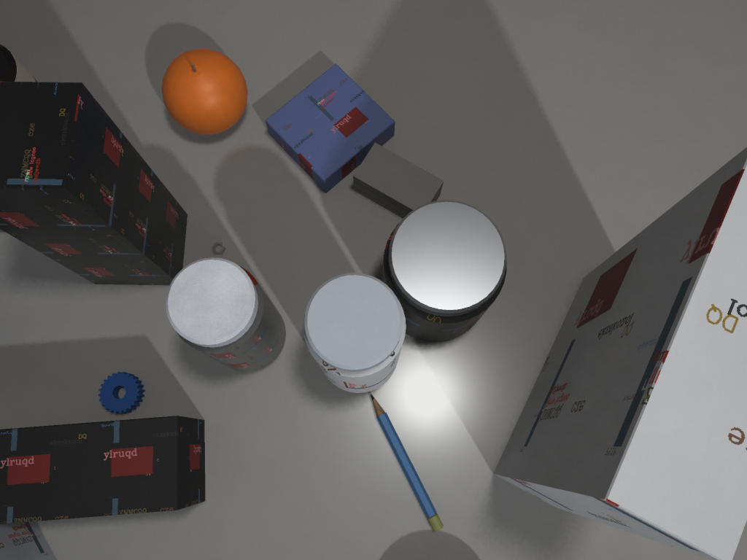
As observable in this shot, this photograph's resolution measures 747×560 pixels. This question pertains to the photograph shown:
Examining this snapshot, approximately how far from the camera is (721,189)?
0.326 metres

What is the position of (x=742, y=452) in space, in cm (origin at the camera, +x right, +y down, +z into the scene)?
(15.6, 7.3, 27.7)

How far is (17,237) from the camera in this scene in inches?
17.26

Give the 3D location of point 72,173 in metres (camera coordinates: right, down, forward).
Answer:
(-0.165, -0.059, 0.361)

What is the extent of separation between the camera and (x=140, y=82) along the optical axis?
614 mm

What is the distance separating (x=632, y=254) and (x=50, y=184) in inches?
14.11

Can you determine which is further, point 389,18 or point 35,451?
point 389,18

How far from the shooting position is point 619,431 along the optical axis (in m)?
0.296

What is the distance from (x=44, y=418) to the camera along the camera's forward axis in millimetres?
539

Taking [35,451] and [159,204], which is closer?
[35,451]

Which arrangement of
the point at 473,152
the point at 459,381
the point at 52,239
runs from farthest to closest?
1. the point at 473,152
2. the point at 459,381
3. the point at 52,239

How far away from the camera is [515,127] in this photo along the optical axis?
0.603 m

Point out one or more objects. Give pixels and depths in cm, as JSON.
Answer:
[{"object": "jar", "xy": [355, 331], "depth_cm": 40.2}, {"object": "gear", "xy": [113, 391], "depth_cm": 53.3}]

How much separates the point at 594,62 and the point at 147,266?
444 mm

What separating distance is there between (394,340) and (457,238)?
99 millimetres

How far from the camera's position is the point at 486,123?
1.982 ft

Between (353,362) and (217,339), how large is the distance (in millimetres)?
88

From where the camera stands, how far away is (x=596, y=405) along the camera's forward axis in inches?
13.74
